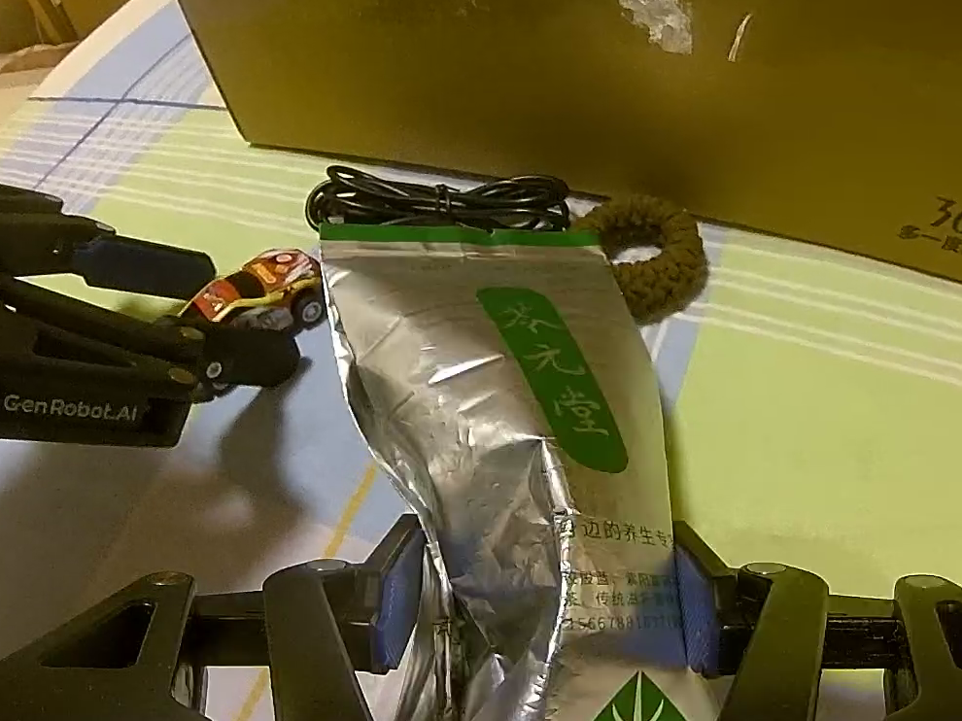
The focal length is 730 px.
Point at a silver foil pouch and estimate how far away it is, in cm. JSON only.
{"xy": [498, 379], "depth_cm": 13.1}
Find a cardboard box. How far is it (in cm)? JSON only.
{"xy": [844, 11], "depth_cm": 16.3}
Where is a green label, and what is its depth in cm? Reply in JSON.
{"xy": [526, 318], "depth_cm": 14.7}
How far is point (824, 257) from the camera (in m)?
0.234
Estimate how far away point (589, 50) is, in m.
0.206
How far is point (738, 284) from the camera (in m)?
0.232
